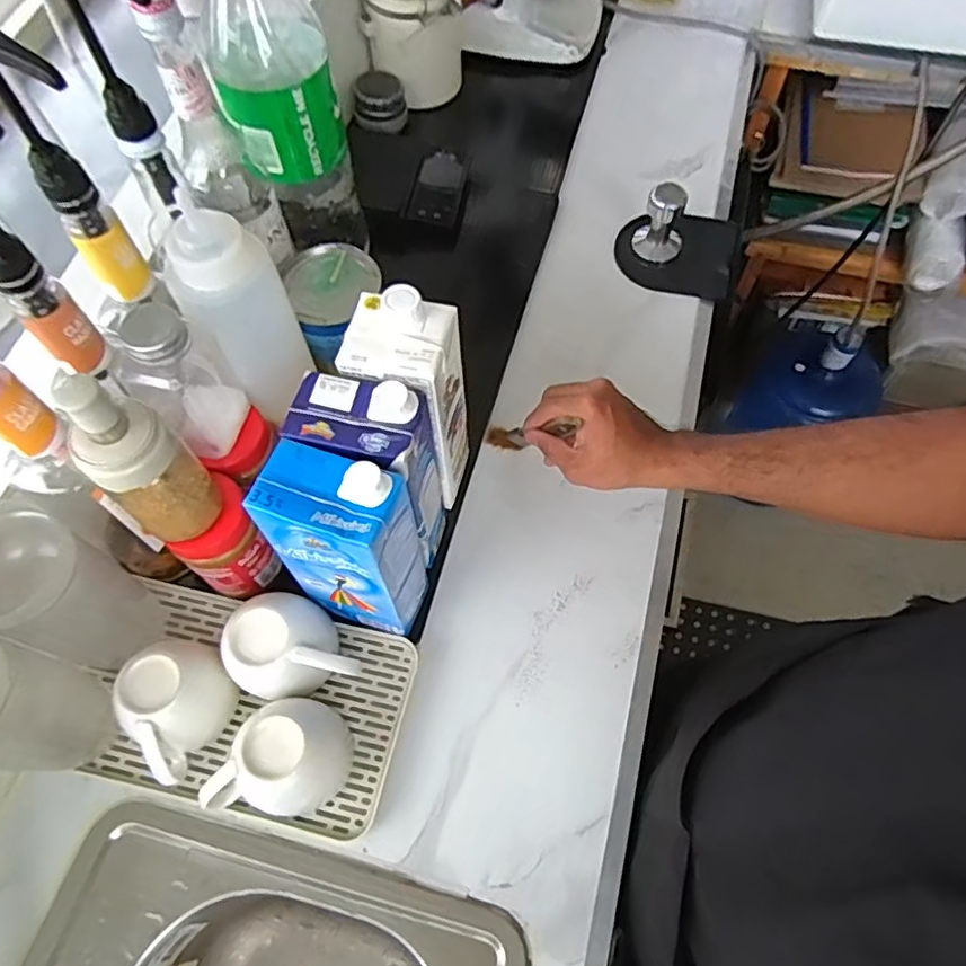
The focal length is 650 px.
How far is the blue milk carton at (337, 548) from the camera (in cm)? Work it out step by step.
Endpoints: (246, 507), (427, 561)
Real size ≈ 15.3 cm
Size in pixels = √((427 - 246)² + (561 - 507)²) = 189 px
Depth = focal length × real size / size in pixels = 650 × 15.3 / 189 = 52.6 cm
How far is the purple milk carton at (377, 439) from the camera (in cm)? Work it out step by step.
Endpoints: (298, 388), (446, 516)
Real size ≈ 16.3 cm
Size in pixels = √((446 - 298)² + (516 - 388)²) = 196 px
Depth = focal length × real size / size in pixels = 650 × 16.3 / 196 = 54.1 cm
